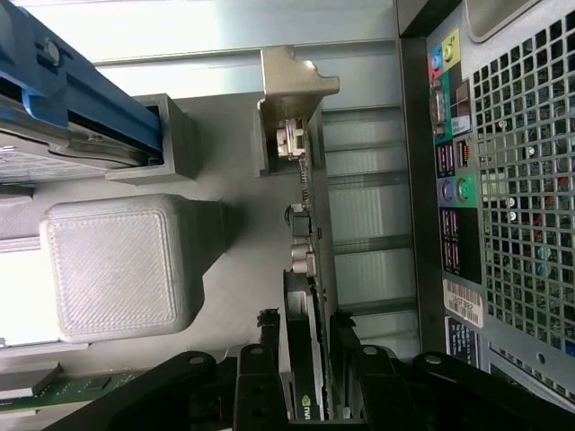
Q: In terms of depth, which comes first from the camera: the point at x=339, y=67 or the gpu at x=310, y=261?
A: gpu at x=310, y=261
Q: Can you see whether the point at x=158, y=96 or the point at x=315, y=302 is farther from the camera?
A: point at x=158, y=96
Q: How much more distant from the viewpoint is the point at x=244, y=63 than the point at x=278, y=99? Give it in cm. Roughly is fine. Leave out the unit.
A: 12
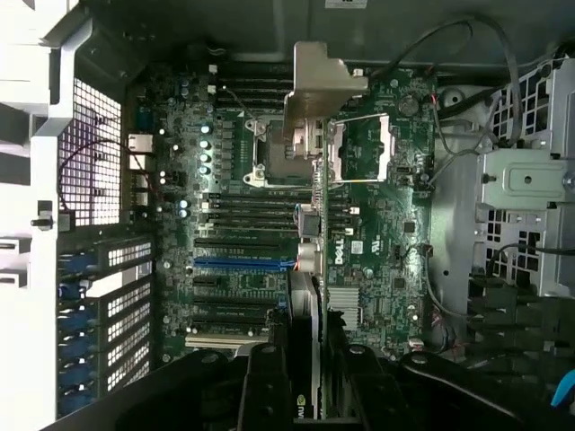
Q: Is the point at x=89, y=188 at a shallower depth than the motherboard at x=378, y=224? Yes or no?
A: Yes.
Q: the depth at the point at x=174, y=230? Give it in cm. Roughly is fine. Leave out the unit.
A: 37
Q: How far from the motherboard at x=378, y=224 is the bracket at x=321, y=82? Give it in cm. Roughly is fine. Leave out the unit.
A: 27
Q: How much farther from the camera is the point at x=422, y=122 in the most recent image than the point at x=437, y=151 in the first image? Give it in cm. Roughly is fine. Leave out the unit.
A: 17
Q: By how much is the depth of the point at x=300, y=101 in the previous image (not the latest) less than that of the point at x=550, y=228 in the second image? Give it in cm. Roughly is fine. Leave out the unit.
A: 19
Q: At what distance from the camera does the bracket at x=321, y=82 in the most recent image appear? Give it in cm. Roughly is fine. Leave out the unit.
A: 11
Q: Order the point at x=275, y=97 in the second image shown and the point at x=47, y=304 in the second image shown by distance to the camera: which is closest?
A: point at x=47, y=304 in the second image shown
